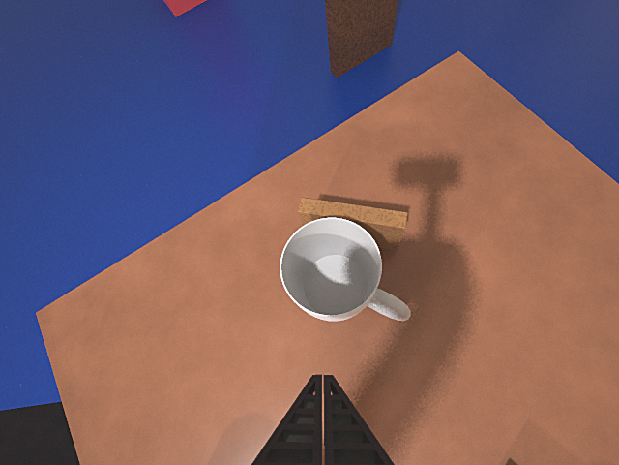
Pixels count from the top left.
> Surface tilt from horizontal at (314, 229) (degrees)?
89
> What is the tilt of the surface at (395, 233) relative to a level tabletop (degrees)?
90
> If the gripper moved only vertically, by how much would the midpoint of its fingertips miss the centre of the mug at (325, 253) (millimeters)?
77
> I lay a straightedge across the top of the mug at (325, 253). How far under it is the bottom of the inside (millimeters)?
80
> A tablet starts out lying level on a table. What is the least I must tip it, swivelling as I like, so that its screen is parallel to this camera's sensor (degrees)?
22
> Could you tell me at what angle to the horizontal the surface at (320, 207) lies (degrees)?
0
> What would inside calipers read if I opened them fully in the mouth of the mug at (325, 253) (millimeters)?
78
